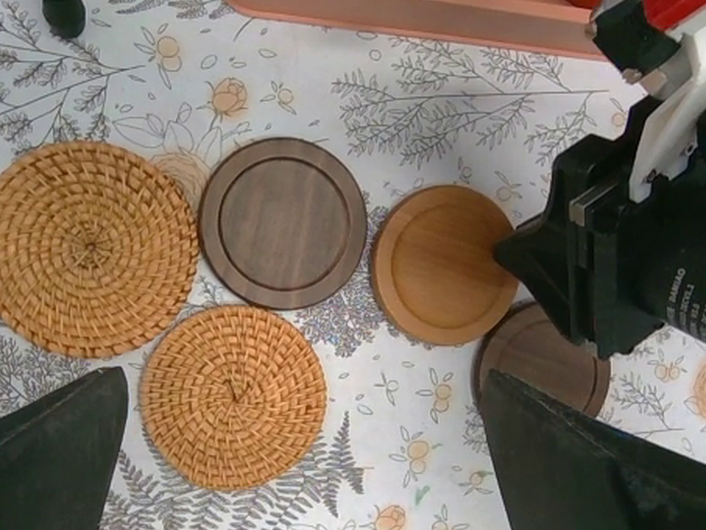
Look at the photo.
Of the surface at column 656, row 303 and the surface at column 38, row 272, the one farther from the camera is the surface at column 38, row 272.
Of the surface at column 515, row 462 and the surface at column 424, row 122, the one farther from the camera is the surface at column 424, row 122.
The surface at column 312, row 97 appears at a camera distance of 33 centimeters.
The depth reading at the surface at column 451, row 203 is 35 centimeters.
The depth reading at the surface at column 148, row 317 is 30 centimeters.
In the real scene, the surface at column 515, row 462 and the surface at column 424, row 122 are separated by 25 centimeters, point to point.
